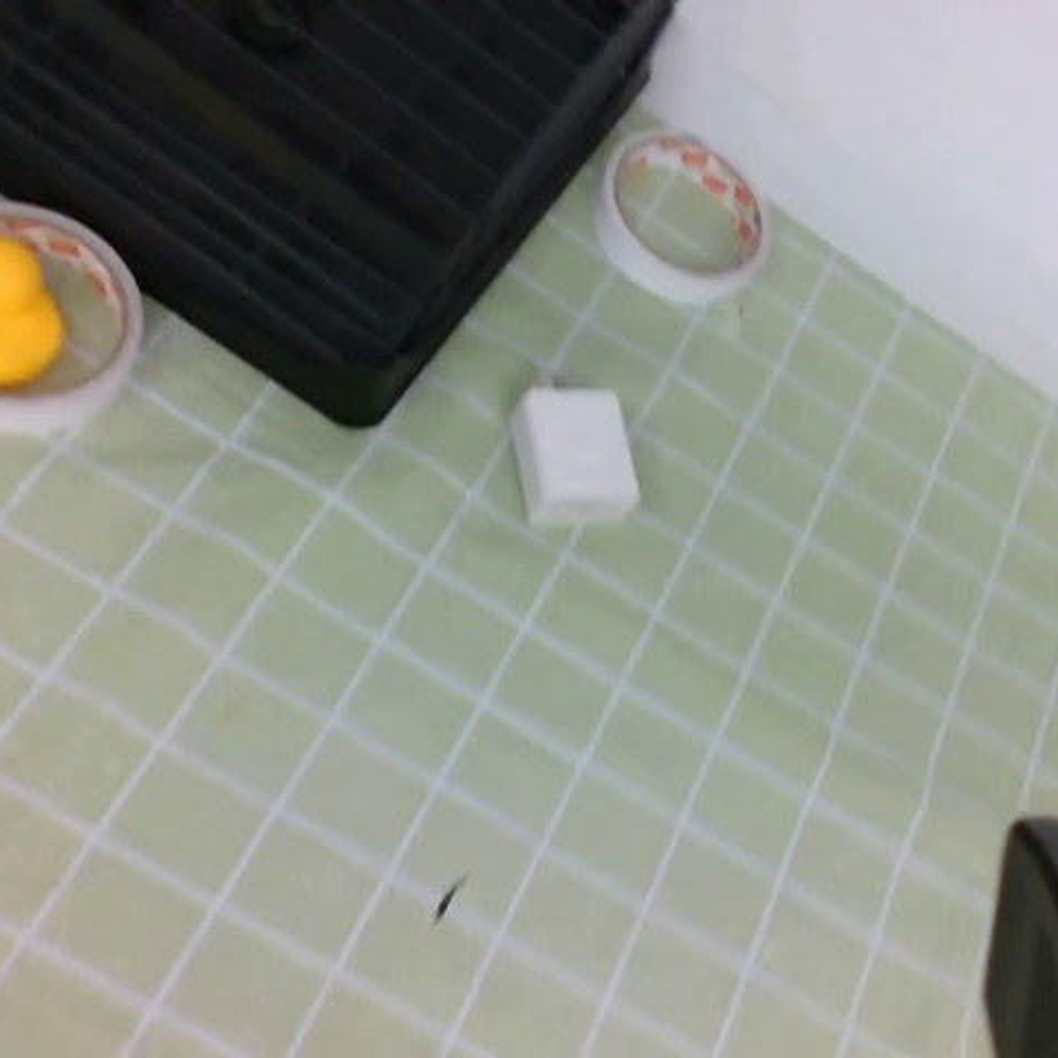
Q1. Could a parallel gripper set to 7 centimetres close around the white cube at [565, 430]? Reply YES or NO.
A1. YES

Q2. What's the camera depth reading for the white cube at [565, 430]?
A2. 55.6 centimetres

